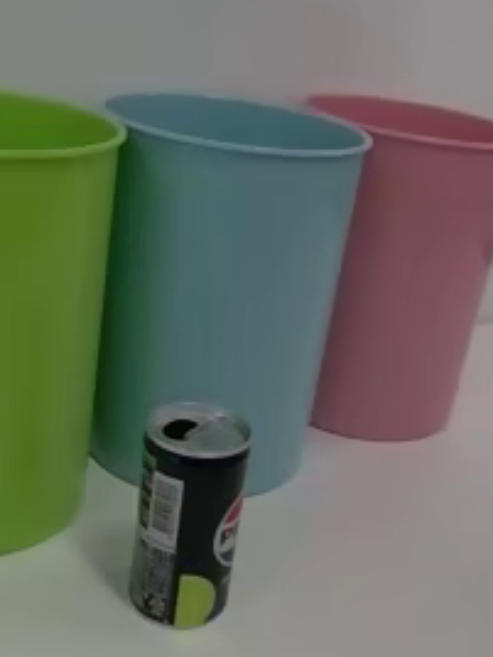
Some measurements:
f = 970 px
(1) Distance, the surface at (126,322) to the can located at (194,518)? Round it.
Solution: Roughly 0.16 meters.
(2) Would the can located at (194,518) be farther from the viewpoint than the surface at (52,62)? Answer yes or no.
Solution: no
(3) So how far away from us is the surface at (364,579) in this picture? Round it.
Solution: Depth: 0.54 meters.
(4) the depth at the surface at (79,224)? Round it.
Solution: The camera is 0.48 meters from the surface at (79,224).
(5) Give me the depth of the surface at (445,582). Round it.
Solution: About 0.54 meters.
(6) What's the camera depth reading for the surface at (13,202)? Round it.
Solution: Maybe 0.44 meters.
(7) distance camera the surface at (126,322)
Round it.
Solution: I'd estimate 0.57 meters.
